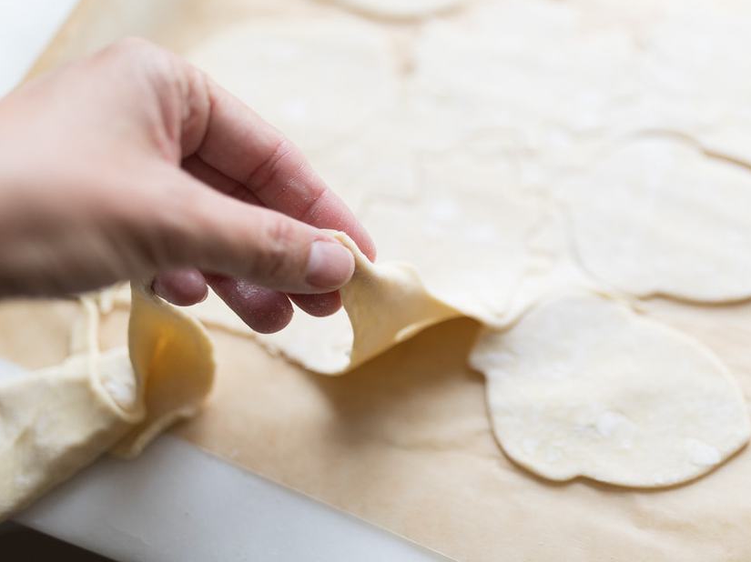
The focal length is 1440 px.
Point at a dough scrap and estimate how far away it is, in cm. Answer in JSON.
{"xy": [607, 396], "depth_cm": 44.8}
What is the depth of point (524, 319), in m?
0.465
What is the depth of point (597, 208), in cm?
49.8
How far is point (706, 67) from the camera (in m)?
0.540
